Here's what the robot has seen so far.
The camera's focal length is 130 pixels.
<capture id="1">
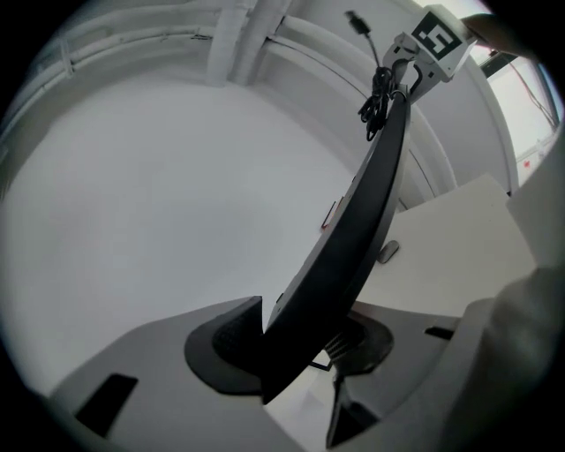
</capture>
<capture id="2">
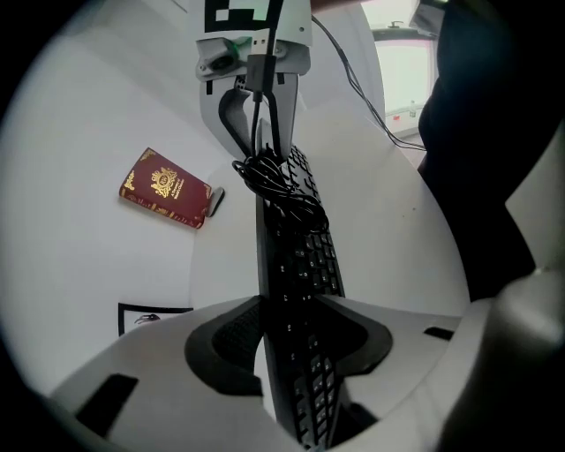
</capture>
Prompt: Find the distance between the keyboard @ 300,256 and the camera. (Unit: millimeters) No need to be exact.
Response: Roughly 124 mm.

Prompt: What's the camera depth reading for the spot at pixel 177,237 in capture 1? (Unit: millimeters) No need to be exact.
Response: Roughly 274 mm.

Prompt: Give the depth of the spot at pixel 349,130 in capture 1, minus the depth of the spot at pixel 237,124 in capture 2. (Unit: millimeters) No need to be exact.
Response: 645 mm.

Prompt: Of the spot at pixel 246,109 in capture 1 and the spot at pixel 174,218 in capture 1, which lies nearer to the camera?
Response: The spot at pixel 174,218 in capture 1.

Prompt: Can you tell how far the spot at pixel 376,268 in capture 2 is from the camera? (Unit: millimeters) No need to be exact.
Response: Roughly 151 mm.

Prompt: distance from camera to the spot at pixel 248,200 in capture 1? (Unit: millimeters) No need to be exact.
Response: Roughly 387 mm.

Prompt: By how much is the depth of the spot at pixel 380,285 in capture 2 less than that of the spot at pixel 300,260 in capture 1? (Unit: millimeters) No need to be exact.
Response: 259 mm.

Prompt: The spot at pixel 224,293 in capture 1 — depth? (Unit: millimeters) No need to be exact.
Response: Roughly 284 mm.

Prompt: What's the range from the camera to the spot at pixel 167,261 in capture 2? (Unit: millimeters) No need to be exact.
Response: Roughly 308 mm.

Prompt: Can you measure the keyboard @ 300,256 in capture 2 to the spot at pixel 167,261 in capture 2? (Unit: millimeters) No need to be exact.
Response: Roughly 406 mm.

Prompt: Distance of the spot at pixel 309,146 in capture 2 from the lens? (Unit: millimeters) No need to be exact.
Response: Roughly 290 mm.

